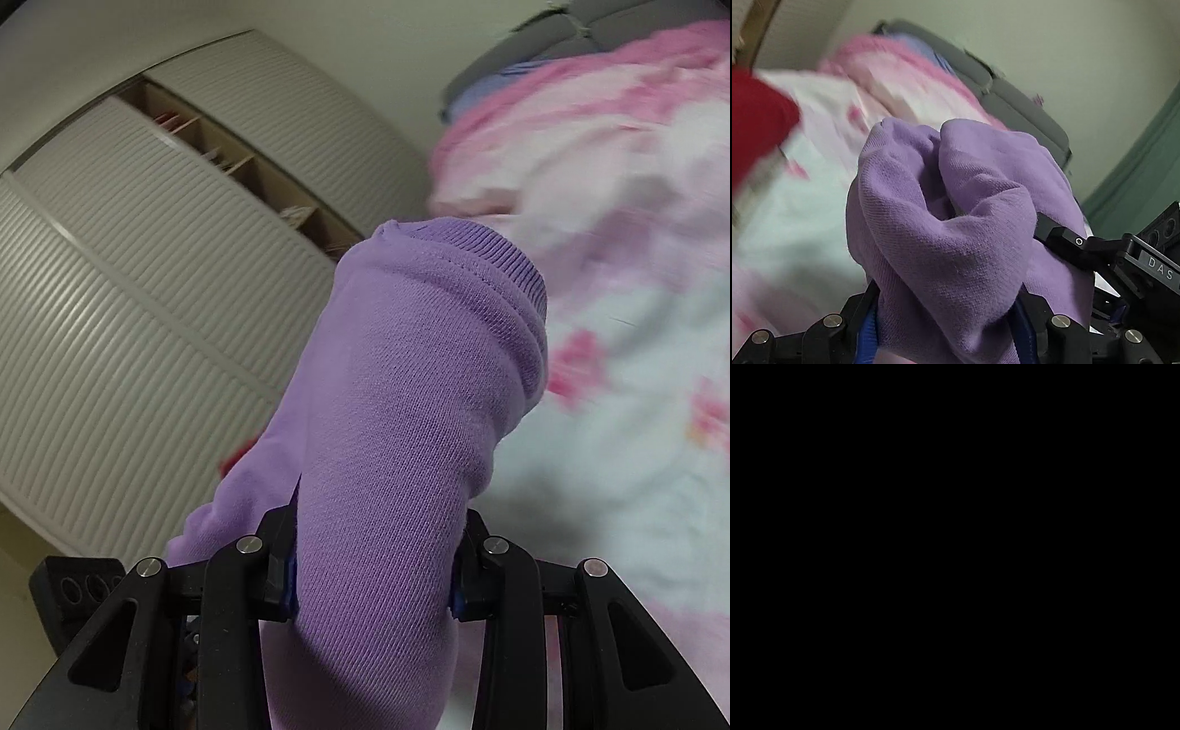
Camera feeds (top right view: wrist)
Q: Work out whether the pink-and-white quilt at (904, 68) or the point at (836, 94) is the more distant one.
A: Looking at the pink-and-white quilt at (904, 68) and the point at (836, 94), the one further back is the pink-and-white quilt at (904, 68).
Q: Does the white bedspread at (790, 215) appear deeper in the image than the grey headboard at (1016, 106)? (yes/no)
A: no
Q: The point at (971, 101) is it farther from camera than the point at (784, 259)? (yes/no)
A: yes
